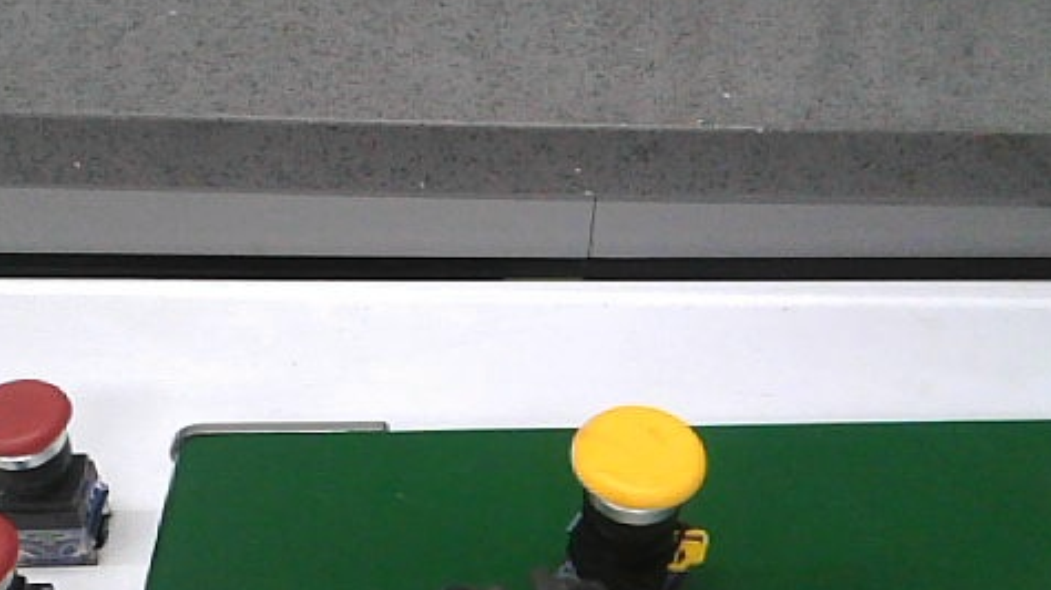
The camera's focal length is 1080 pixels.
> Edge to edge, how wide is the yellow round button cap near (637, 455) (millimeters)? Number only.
38
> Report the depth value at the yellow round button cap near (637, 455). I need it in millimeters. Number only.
310
